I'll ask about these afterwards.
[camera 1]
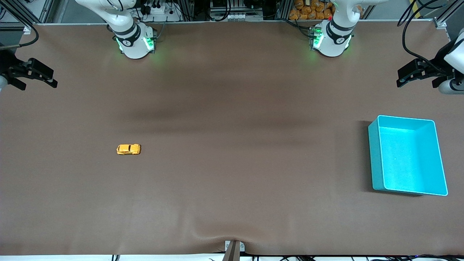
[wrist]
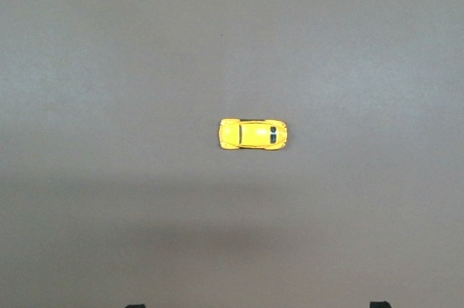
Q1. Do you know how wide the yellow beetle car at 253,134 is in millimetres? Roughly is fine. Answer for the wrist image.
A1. 42

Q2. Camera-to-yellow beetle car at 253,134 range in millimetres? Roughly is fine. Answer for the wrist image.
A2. 558

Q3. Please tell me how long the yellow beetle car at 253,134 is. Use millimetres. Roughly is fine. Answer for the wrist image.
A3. 104

